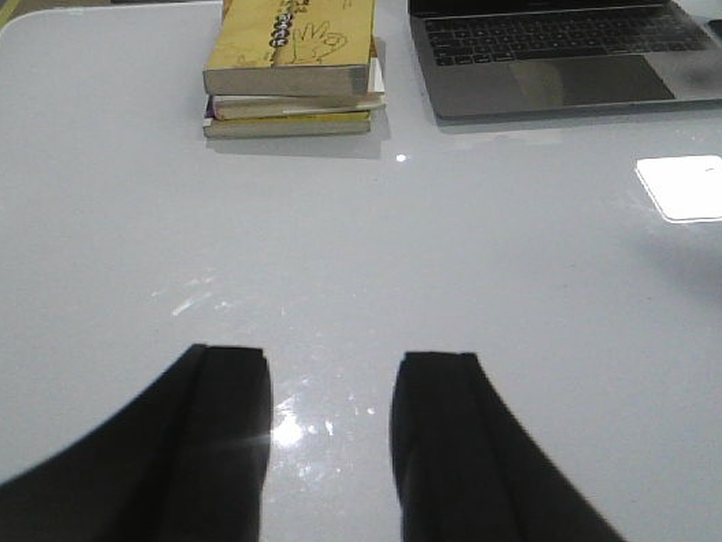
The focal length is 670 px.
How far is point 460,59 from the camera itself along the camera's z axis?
688 millimetres

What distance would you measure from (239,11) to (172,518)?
651 millimetres

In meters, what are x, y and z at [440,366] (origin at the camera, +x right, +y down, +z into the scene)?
(0.013, 0.016, 0.112)

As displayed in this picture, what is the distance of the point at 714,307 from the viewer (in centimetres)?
46.4

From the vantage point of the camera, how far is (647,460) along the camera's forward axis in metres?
0.387

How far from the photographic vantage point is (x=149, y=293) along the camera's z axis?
477 mm

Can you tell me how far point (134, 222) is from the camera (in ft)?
1.743

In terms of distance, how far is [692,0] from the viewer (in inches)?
31.31

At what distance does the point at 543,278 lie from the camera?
1.586 feet

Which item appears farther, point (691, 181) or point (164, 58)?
point (164, 58)

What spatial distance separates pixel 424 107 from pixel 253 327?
304mm

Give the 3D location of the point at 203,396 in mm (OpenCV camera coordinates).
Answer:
(-24, 19, 101)

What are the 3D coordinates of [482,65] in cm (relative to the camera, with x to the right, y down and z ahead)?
(12.2, -20.9, 67.8)

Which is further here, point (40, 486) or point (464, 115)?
point (464, 115)

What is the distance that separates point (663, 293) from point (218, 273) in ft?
1.027

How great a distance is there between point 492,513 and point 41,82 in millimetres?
735

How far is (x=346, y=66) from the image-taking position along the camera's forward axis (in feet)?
1.867

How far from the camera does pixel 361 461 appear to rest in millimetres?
385

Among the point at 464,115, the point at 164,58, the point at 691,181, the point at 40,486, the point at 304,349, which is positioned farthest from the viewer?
the point at 164,58

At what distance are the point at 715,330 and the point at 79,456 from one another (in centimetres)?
45.5

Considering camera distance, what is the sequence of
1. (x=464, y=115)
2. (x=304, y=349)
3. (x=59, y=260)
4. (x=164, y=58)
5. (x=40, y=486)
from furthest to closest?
1. (x=164, y=58)
2. (x=464, y=115)
3. (x=59, y=260)
4. (x=304, y=349)
5. (x=40, y=486)

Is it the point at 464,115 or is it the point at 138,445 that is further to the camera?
the point at 464,115

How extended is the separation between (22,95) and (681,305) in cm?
63.0
